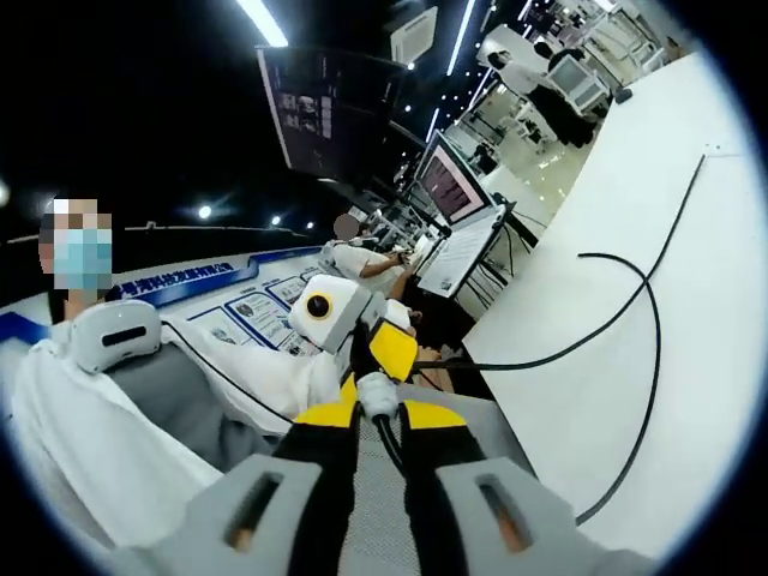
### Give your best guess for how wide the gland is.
2.0 centimetres

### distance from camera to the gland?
11.8 centimetres

